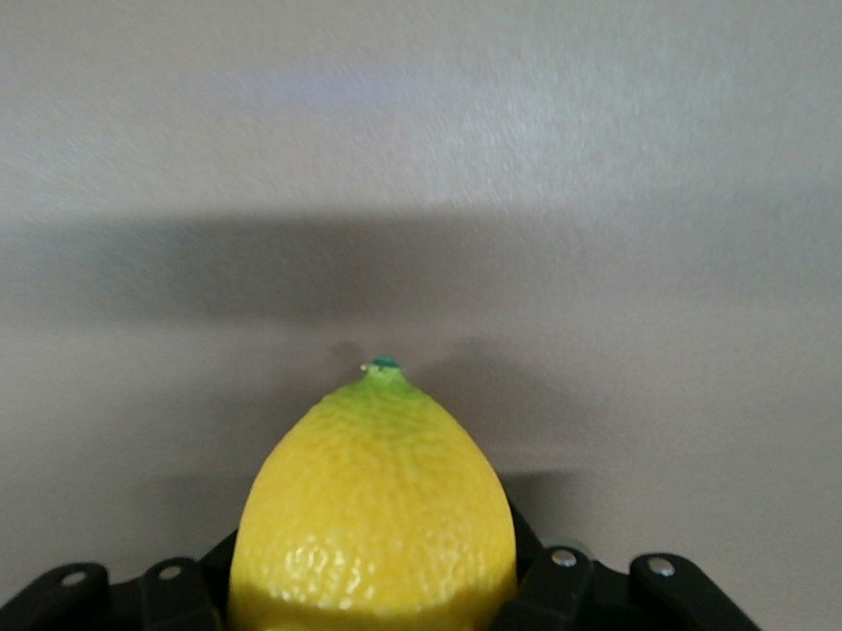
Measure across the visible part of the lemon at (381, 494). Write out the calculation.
Physical size ~ 5.6 cm
Edge pixels: (249, 494), (504, 494)
Apparent size = 504 - 249 = 255 px
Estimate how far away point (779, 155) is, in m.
0.131
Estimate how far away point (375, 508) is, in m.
0.094
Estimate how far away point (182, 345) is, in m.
0.142
